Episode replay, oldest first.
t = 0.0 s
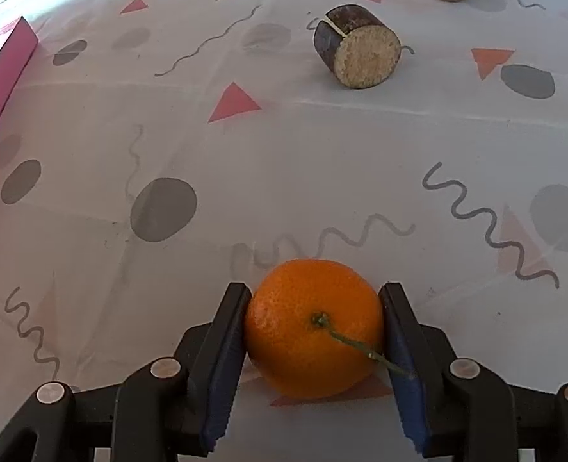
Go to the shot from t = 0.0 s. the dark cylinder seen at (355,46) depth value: 6.2 inches
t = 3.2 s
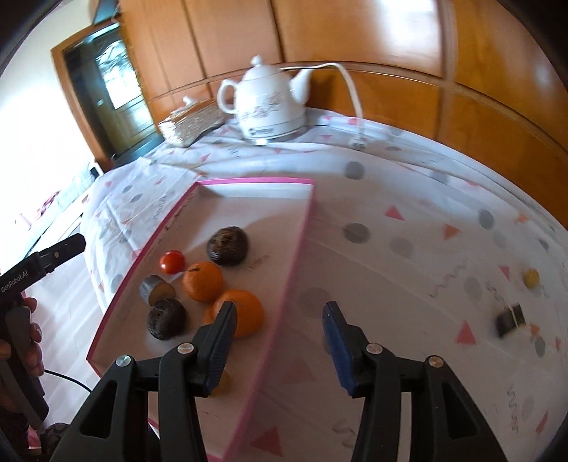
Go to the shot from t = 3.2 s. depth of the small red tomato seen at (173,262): 8.7 inches
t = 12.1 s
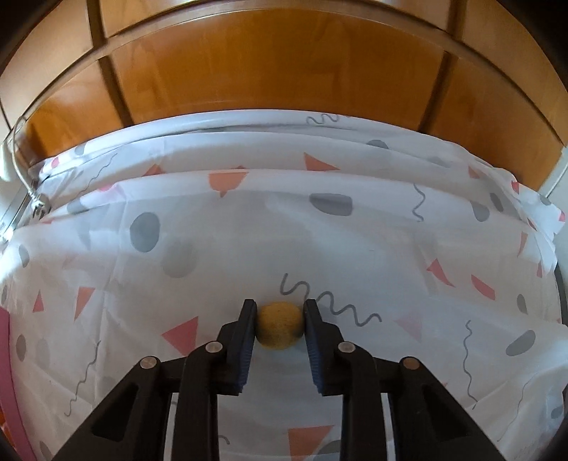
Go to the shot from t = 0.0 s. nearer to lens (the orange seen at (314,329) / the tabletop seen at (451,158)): the orange
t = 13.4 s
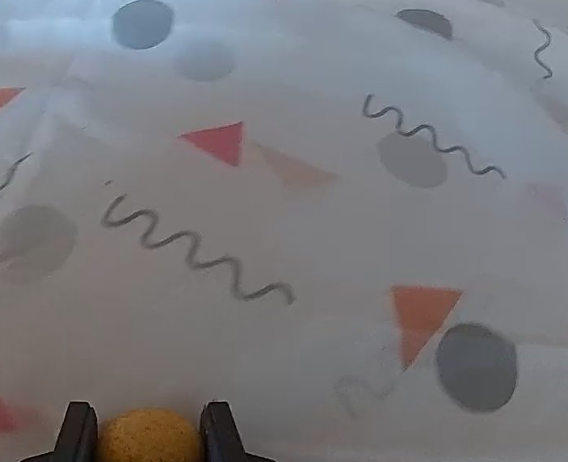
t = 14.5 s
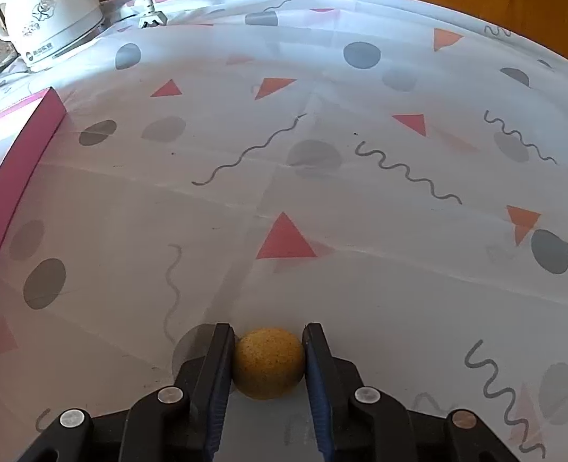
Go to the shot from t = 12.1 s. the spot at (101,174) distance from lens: 7.2 inches
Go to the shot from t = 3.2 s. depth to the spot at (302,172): 12.7 inches
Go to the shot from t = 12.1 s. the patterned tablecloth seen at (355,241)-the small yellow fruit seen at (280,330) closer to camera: the small yellow fruit
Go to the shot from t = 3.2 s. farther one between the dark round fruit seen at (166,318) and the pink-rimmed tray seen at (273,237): the pink-rimmed tray
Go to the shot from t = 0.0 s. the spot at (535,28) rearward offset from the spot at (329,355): 3.4 inches
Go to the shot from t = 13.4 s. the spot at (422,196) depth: 7.3 inches
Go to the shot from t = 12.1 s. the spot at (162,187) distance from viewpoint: 5.4 inches
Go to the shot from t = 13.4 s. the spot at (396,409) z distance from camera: 5.2 inches
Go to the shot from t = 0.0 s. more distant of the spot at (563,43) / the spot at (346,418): the spot at (563,43)
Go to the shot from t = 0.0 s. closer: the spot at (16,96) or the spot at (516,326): the spot at (516,326)
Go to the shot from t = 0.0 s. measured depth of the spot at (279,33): 8.3 inches
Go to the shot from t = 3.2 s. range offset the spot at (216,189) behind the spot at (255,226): 1.9 inches
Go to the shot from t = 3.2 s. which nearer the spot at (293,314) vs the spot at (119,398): the spot at (119,398)
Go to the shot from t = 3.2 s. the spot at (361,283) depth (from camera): 7.7 inches
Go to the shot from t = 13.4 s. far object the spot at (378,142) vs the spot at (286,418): the spot at (378,142)
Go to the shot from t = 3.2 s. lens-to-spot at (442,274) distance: 7.3 inches
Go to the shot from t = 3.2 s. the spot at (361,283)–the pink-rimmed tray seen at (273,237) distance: 4.3 inches
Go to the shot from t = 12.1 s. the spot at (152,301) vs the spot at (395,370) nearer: the spot at (395,370)
